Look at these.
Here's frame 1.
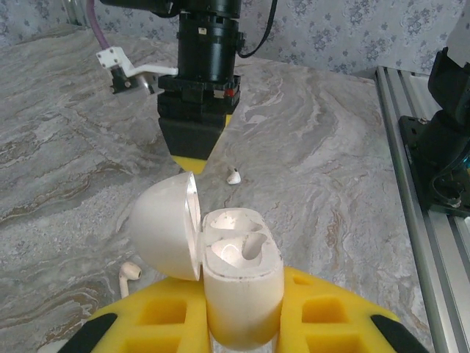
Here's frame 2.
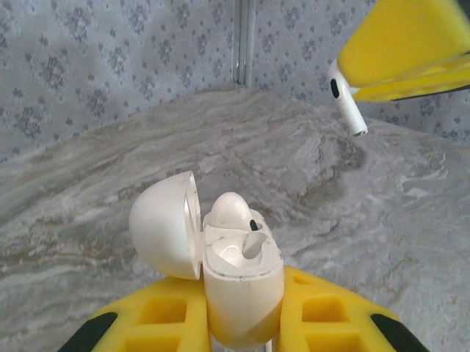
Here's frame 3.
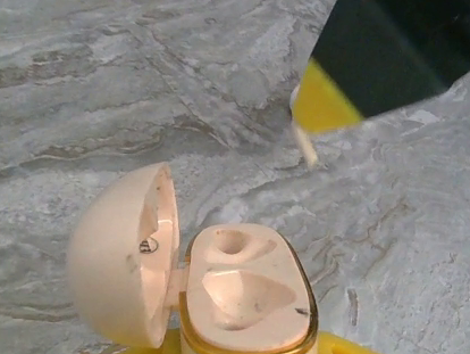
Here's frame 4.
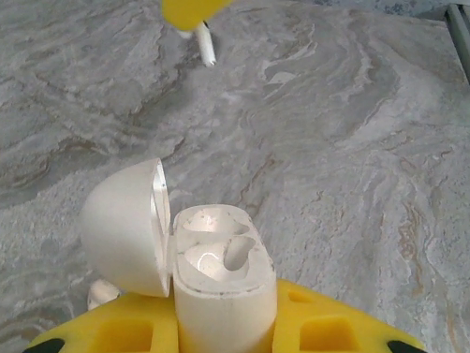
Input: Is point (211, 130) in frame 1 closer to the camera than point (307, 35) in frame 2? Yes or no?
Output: yes
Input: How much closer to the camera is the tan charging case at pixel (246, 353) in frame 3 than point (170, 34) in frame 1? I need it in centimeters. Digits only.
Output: 64.3
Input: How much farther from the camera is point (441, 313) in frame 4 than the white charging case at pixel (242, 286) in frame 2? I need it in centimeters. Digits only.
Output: 16.2
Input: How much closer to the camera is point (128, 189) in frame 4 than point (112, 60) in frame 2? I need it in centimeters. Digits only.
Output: 45.3
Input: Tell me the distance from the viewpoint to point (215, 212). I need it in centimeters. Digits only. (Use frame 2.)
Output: 9.0
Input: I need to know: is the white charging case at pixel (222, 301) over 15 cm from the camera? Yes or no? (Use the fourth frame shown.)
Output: no
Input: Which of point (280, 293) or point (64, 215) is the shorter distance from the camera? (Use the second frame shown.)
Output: point (280, 293)
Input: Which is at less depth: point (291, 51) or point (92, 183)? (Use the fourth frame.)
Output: point (92, 183)
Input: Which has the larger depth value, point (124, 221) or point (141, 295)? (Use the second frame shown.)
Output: point (124, 221)
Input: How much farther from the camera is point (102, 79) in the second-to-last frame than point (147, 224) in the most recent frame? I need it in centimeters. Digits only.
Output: 29.8
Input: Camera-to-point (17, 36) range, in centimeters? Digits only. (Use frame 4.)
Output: 44.0
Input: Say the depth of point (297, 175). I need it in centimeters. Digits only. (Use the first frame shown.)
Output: 36.6
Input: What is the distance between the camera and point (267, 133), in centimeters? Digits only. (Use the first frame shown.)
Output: 42.3
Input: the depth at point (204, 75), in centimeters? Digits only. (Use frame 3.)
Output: 39.3
